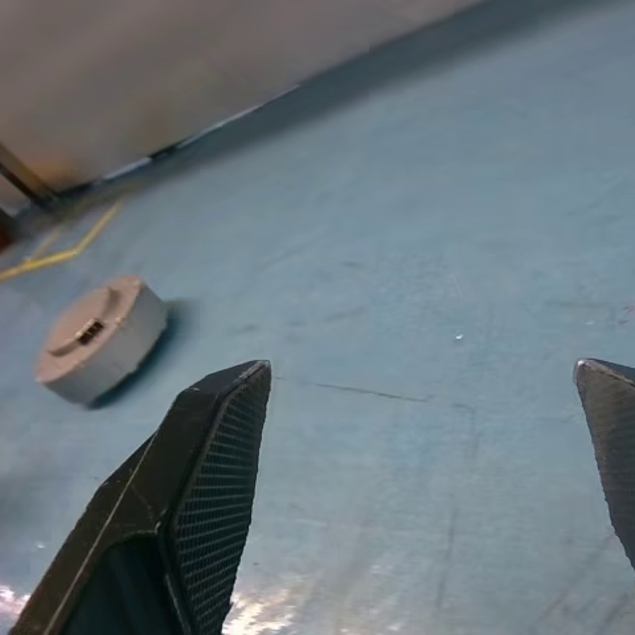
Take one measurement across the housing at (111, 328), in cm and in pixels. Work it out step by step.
True size ≈ 8.7 cm
Edges: (51, 389), (151, 289)
Size in the image = √((151 - 51)² + (389 - 289)²) = 141 px
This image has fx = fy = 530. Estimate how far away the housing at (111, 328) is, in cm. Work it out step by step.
Depth = focal length × true size / size in the image = 530 × 8.7 / 141 = 32.7 cm
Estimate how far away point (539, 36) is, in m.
0.380
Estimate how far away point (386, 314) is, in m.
0.253
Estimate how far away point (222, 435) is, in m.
0.078
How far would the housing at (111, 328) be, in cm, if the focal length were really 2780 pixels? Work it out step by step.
Depth = focal length × true size / size in the image = 2780 × 8.7 / 141 = 171.5 cm
